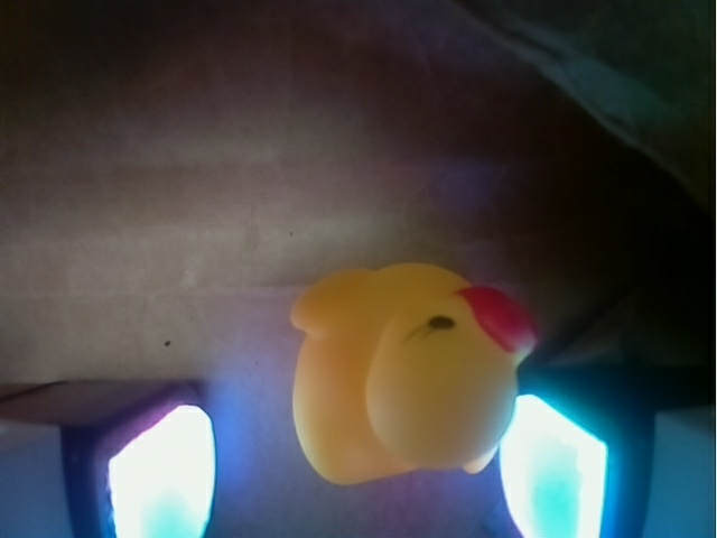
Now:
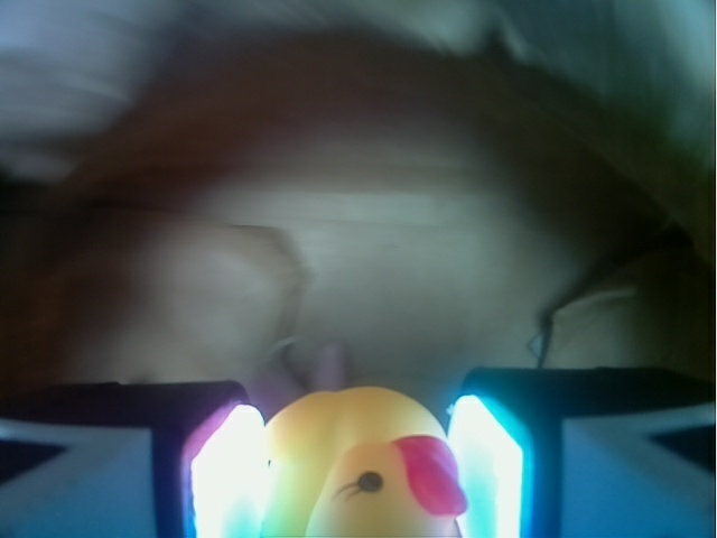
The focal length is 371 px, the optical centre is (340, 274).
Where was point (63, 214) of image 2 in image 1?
out of view
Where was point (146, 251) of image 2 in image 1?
out of view
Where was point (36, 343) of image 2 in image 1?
out of view
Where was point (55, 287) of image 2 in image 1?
out of view
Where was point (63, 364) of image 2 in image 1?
out of view
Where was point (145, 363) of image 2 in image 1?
out of view
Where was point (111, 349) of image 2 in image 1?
out of view
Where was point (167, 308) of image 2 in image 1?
out of view
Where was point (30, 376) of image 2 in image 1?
out of view
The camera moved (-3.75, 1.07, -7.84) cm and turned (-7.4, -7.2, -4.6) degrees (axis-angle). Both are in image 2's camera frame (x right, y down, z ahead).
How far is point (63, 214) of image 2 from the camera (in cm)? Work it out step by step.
Same point in image 1: out of view, so can't triangulate
Depth by eye ~ 13.9 cm
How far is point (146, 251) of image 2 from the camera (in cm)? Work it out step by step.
Same point in image 1: out of view, so can't triangulate
Depth by eye ~ 14.0 cm
